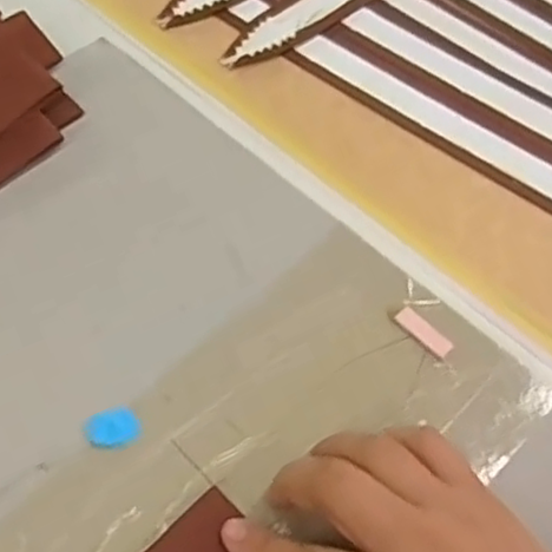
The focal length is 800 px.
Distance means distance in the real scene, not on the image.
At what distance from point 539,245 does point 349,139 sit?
11.7 cm

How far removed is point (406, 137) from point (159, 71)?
0.149 meters

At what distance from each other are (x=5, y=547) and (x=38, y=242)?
0.144 m

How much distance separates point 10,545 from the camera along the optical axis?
33.4 cm

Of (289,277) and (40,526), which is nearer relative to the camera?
(40,526)

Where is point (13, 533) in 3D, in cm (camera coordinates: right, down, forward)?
(-10.5, 10.2, 33.7)

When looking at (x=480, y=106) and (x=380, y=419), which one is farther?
(x=480, y=106)

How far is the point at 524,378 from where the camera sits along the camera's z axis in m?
0.375

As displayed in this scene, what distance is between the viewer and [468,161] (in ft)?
1.429

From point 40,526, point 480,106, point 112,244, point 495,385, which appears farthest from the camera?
point 480,106

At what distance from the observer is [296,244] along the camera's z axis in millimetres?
410

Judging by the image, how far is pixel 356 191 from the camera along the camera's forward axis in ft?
1.400

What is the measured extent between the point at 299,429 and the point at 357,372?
39 millimetres

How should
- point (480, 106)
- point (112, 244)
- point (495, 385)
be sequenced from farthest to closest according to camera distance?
point (480, 106) → point (112, 244) → point (495, 385)

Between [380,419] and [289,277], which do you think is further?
[289,277]

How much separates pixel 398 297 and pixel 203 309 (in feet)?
0.312

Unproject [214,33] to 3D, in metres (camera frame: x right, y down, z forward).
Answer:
(-0.038, -0.148, 0.477)

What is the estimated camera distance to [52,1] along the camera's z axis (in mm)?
489

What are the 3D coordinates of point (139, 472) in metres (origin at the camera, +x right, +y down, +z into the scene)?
(-0.057, 0.082, 0.349)

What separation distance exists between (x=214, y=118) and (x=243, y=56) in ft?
0.161

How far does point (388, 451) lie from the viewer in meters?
0.314

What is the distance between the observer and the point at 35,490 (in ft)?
1.137

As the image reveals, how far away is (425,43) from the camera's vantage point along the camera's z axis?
485mm
